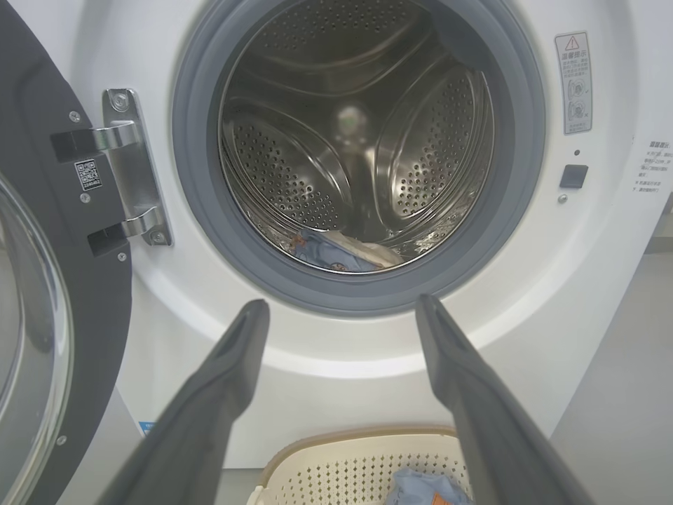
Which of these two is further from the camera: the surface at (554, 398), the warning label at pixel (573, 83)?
surface at (554, 398)
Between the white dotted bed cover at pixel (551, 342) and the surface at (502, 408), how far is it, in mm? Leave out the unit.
No white dotted bed cover in this image.
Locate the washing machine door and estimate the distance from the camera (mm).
(43, 105), 226mm
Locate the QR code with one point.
(87, 174)
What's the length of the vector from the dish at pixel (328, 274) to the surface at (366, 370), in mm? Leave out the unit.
Not in view.
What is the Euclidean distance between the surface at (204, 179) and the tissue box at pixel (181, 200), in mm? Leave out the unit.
Tissue box not found.
